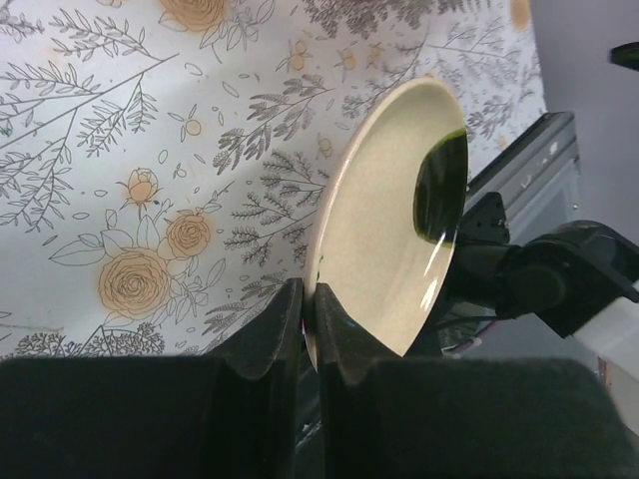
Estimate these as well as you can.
From this vantage point, how far off is the point at <454, 297> in inches?
14.9 in

camera to the point at <573, 100> longer than camera to the point at <218, 51>? Yes or no?
Yes

So how far away from us is the point at <134, 227> in this picture in inches?
8.7 in

how far the point at <557, 257> from the point at <218, 51>
Give it in inches.
10.7 in

The point at <106, 327> from the point at <454, 297>, distance in inches?
11.9 in

Which is further off, the point at <557, 257> or the point at <561, 106>?
The point at <561, 106>

